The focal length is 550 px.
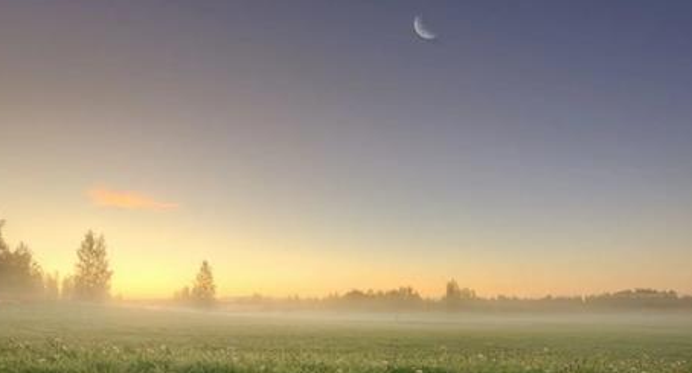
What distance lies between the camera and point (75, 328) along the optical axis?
3884cm

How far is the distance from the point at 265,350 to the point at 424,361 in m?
9.33

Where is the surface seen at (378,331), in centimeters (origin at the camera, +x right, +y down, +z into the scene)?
(277, 1256, 4787)

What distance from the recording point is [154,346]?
76.4 feet

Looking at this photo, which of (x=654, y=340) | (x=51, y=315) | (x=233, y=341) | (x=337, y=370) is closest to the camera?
(x=337, y=370)

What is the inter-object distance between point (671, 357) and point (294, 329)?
28.1m

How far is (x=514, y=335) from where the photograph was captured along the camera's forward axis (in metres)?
44.5

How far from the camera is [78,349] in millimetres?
15278

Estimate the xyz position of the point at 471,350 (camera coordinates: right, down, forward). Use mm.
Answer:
(5939, 7863, 26667)

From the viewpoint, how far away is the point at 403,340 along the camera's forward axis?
1334 inches

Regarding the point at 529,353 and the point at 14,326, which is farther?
the point at 14,326

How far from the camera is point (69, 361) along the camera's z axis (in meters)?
11.3

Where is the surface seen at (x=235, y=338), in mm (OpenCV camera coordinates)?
(-6437, 8867, 31436)

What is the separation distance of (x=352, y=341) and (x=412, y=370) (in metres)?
20.4

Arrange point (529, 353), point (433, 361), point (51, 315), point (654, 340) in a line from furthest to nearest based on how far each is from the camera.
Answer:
point (51, 315) → point (654, 340) → point (529, 353) → point (433, 361)

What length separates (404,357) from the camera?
19.5 meters

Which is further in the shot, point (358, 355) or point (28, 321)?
point (28, 321)

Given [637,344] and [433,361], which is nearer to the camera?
[433,361]

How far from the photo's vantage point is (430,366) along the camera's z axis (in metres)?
12.4

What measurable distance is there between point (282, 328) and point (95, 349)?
34.1m

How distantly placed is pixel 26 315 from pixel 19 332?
28.8m

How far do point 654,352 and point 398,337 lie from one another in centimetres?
1472

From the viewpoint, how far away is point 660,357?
2648 cm
